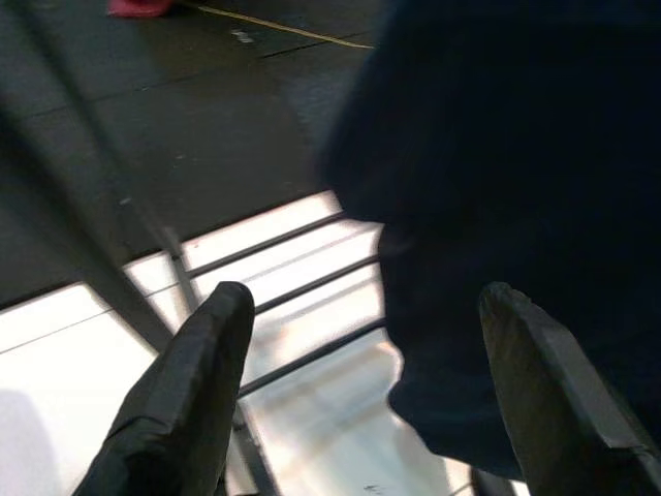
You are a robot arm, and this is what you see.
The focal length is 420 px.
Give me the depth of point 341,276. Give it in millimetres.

~692 millimetres

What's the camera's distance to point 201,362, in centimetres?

~7 centimetres

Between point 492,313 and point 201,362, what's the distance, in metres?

~0.06 metres

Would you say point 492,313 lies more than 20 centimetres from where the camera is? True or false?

False

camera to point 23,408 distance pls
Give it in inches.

~25 inches

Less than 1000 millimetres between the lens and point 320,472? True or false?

True

